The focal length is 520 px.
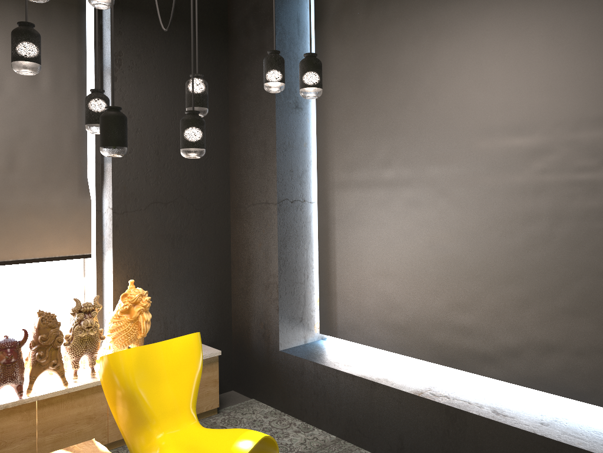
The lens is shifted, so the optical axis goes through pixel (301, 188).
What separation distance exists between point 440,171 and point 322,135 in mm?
1229

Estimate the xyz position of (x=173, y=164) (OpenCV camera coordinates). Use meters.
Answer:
(-1.09, -0.21, 4.44)

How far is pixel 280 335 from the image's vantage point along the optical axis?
4.30m

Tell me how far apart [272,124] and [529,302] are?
2354mm

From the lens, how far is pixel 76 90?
4.14 m

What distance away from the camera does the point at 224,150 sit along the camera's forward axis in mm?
4786

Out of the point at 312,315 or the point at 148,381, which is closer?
the point at 148,381

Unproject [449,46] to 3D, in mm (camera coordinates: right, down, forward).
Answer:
(1021, -980, 3590)

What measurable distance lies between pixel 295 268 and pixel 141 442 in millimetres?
1849

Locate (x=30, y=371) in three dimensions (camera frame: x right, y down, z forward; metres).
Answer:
(-1.73, 1.16, 3.32)

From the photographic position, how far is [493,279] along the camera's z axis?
11.0 ft

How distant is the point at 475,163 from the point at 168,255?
2565 mm

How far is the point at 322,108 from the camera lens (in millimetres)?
4526

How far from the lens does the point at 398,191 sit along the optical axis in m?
3.91

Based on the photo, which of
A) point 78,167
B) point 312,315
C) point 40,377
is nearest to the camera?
point 40,377

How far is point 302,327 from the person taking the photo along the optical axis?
4461 millimetres

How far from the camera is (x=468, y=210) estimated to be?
3.48 m

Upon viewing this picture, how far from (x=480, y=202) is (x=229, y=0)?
2.96 m

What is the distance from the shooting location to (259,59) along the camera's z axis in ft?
14.7

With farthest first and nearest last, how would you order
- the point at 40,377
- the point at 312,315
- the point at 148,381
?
the point at 312,315
the point at 40,377
the point at 148,381

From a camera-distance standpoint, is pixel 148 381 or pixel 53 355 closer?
pixel 148 381

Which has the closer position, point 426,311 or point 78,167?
point 426,311

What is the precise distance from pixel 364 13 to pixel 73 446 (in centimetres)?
362
